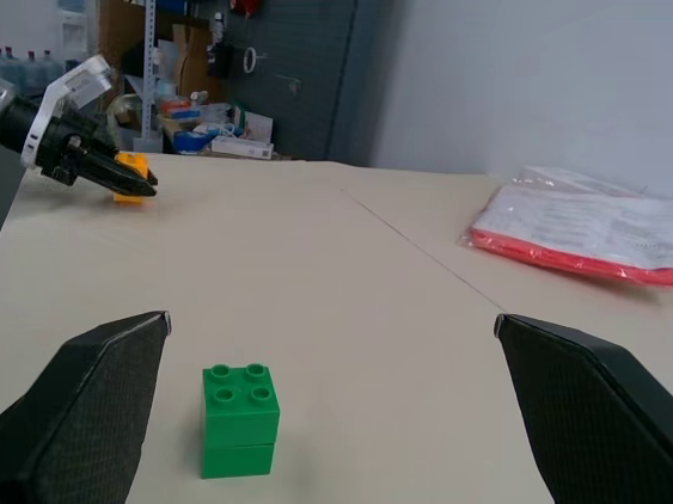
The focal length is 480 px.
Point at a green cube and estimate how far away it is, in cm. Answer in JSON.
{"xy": [240, 405], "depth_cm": 20.0}
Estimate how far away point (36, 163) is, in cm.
42.0
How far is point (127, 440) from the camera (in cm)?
7.7
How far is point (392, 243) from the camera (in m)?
0.511
